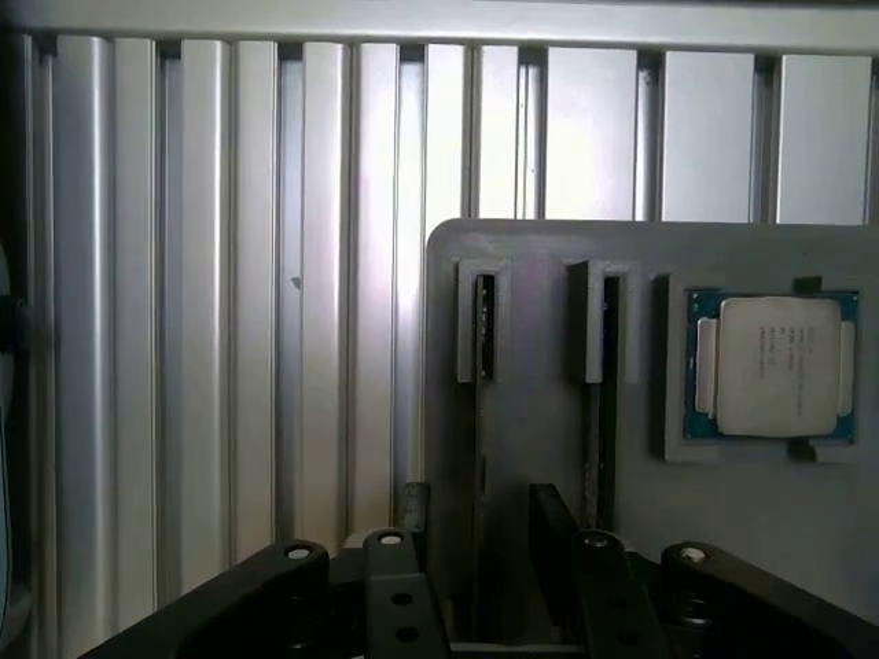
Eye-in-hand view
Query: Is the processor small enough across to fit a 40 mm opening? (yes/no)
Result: no
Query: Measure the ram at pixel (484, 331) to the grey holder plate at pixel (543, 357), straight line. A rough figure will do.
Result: Around 30 mm, point to point.
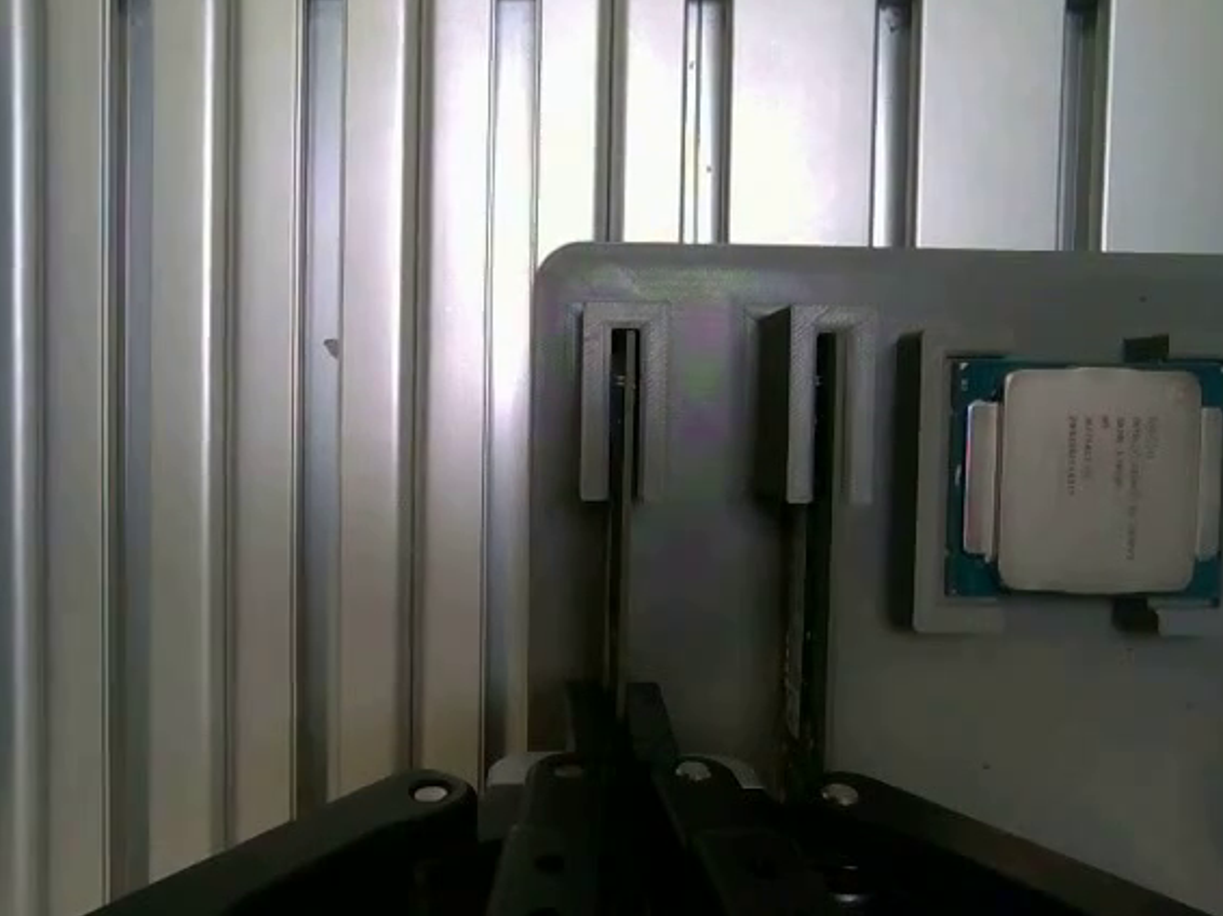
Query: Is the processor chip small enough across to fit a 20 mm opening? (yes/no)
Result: no
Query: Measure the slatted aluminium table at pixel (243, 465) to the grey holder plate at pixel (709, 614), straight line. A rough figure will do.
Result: Around 102 mm, point to point.
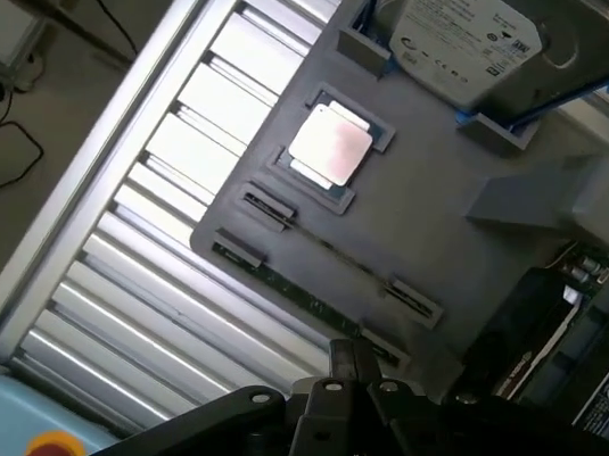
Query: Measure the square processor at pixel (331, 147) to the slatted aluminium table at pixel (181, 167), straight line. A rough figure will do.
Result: Around 102 mm, point to point.
